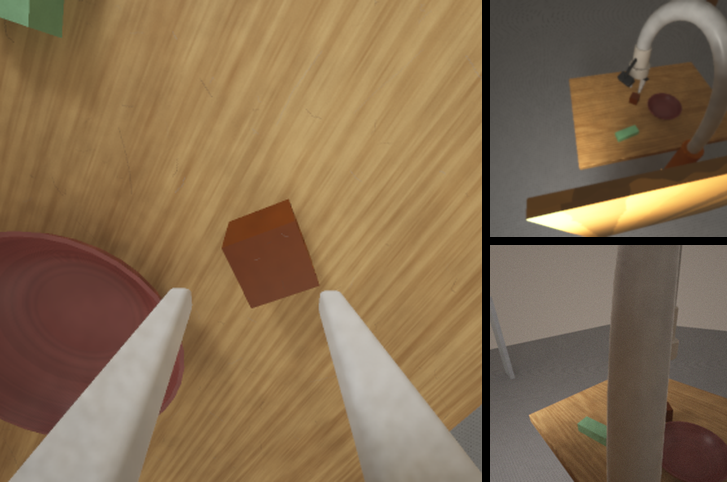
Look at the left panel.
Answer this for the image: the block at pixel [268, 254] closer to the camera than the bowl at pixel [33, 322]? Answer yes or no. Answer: Yes
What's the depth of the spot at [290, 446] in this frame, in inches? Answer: 11.7 inches
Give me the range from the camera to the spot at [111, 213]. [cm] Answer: 21.4 centimeters
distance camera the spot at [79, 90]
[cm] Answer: 18.5 centimeters
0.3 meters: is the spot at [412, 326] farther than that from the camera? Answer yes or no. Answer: No
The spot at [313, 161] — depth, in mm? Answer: 192 millimeters
